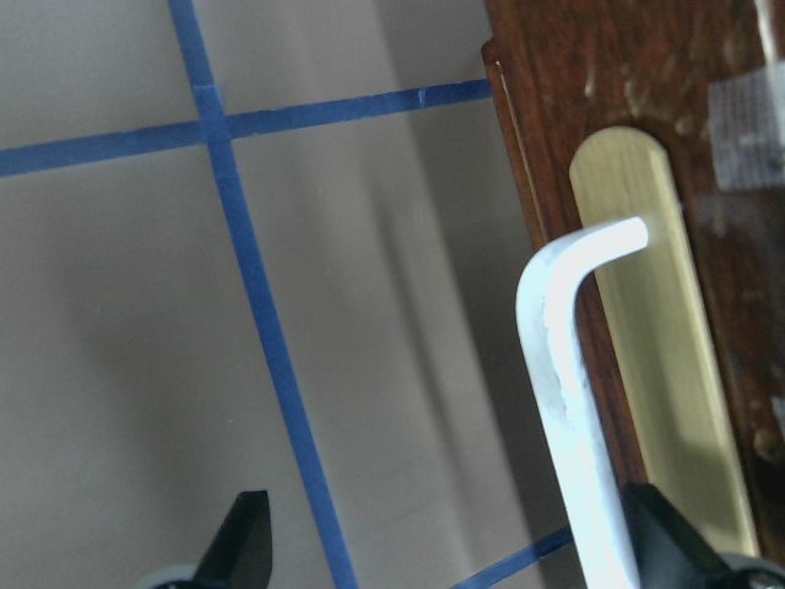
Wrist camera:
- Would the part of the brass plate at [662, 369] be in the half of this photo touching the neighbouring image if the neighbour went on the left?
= no
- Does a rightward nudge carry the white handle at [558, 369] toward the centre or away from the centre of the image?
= away from the centre
